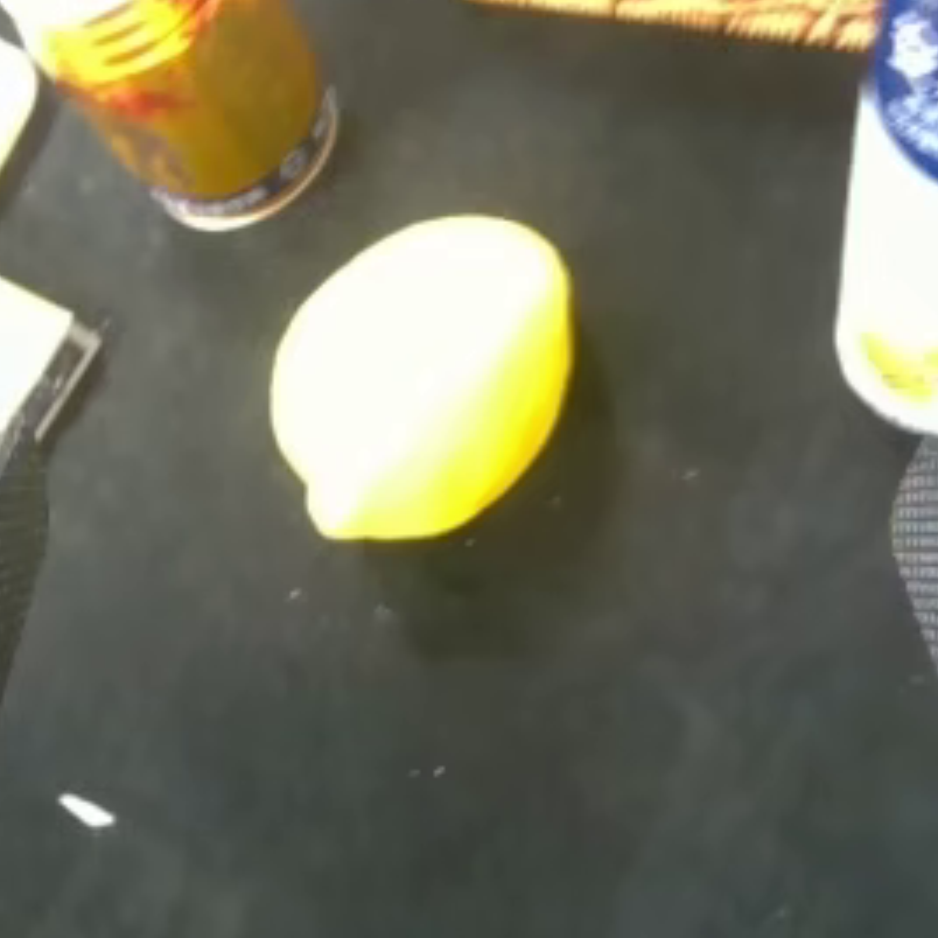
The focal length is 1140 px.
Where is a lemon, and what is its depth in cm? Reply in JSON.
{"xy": [421, 376], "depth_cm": 26.3}
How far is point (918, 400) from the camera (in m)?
0.25
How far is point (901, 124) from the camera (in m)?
0.18
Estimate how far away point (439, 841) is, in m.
0.27
